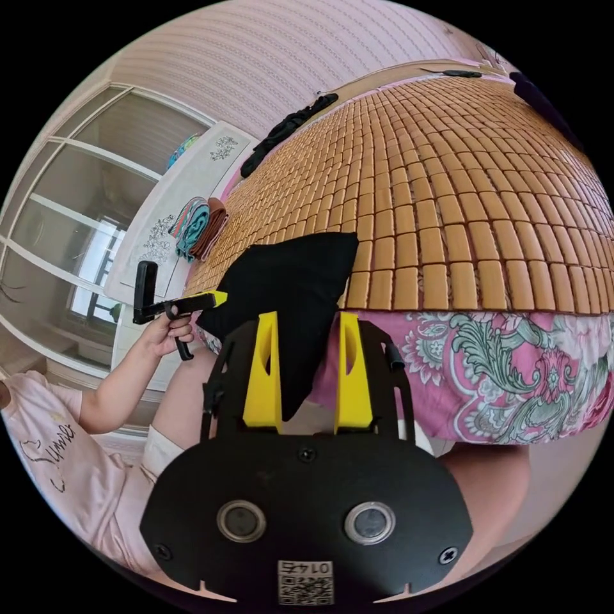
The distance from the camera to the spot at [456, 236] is 4.4in.
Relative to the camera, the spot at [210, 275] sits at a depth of 21.9in.
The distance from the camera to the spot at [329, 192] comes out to 9.9in.
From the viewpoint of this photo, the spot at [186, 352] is 10.8in away.
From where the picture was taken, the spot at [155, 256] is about 33.3in away.
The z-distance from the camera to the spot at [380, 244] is 6.4in.
